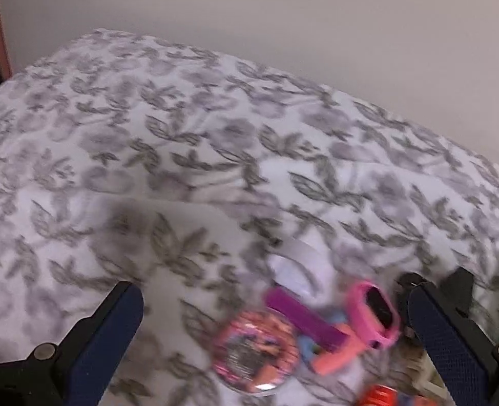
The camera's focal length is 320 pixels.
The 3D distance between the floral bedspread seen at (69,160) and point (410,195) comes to 16.6 inches.
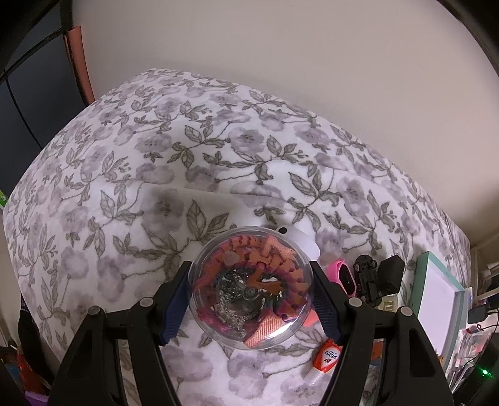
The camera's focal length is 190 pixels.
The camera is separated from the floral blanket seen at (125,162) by 10.6 inches.
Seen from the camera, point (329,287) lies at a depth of 3.3 inches.
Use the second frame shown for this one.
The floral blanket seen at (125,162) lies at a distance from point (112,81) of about 33.4 inches.
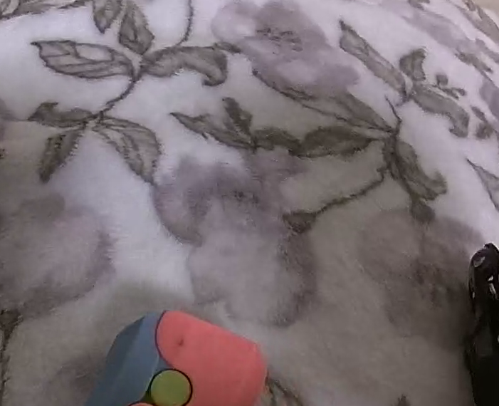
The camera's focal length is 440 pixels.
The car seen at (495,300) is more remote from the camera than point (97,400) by 1.5 inches.
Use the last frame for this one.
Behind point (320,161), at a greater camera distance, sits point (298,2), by 2.3 inches.
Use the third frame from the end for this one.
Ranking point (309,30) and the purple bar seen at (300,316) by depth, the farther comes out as point (309,30).
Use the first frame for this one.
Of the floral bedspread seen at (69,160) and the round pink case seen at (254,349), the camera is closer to the round pink case.
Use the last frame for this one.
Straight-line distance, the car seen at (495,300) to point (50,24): 8.7 inches.
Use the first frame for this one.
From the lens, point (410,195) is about 13.5 inches away.
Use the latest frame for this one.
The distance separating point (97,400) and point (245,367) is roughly 1.5 inches.
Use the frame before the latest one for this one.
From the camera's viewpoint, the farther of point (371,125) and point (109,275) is point (371,125).
